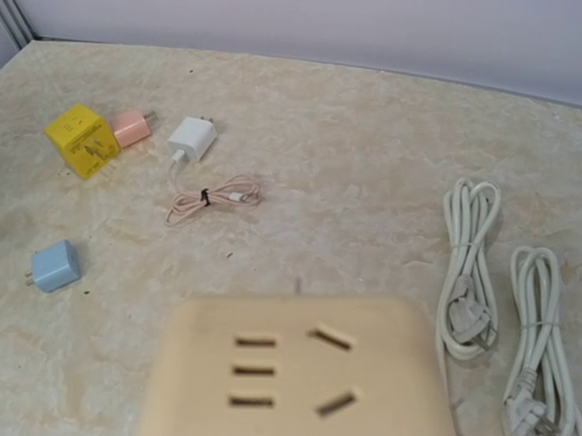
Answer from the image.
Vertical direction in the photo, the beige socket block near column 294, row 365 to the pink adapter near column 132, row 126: up.
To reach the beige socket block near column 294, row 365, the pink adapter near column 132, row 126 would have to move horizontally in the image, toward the right.
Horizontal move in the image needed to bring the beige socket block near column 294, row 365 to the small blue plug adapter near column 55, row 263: left.
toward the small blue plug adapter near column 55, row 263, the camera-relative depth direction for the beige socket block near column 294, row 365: farther
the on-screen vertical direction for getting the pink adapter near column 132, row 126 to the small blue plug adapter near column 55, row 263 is down
